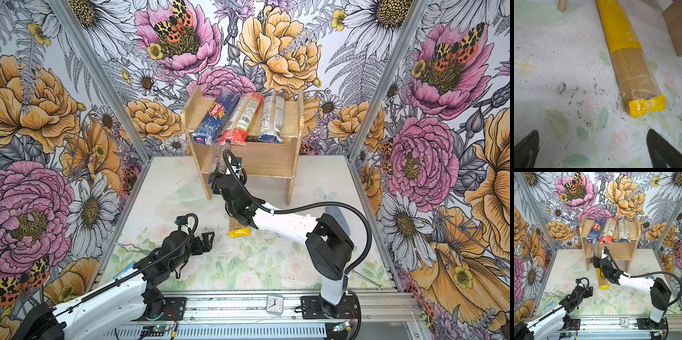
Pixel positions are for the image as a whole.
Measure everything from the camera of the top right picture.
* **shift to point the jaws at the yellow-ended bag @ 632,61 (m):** right: 0.079; up: 0.012
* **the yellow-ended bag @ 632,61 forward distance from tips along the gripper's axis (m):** 0.143
